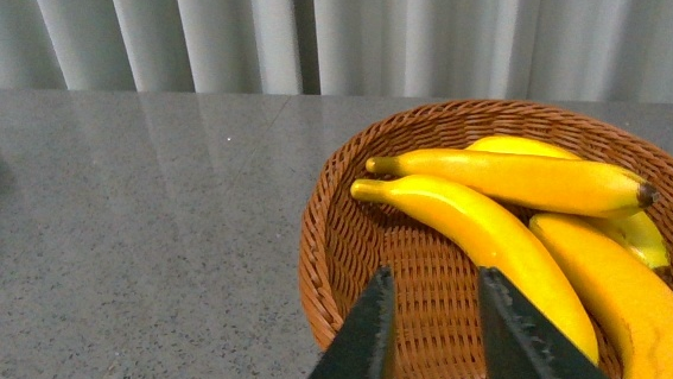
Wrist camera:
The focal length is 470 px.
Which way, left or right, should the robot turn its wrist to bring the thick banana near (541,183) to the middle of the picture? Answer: right
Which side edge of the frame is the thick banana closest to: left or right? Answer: right
